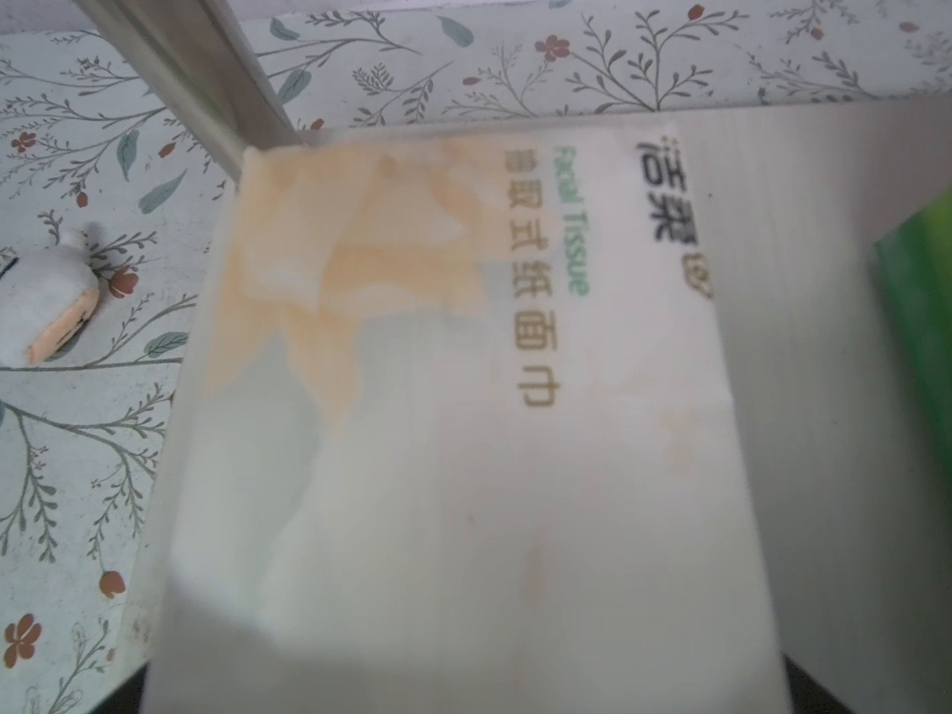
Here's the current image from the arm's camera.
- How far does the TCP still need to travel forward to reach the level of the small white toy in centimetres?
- approximately 13.1 cm
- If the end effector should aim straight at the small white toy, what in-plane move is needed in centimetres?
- left by 19.7 cm, up by 1.9 cm
